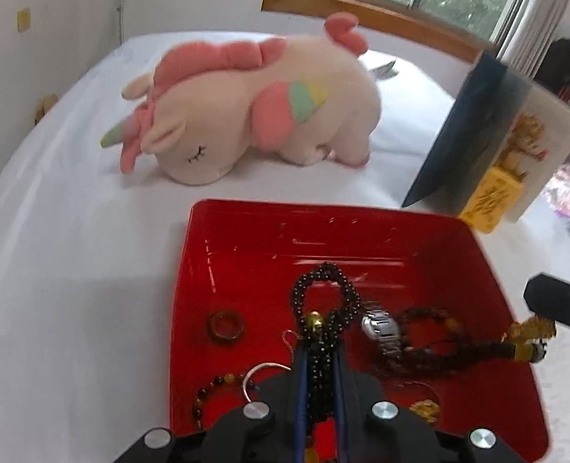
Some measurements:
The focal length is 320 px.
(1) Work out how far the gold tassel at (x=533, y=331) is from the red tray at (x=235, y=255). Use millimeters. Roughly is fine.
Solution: 242
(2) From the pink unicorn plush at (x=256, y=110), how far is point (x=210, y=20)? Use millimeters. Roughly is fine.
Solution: 1498
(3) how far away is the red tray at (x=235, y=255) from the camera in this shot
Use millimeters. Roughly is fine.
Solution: 289
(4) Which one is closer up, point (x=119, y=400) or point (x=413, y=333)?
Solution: point (x=119, y=400)
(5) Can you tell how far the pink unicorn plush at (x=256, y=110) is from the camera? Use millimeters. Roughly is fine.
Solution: 282
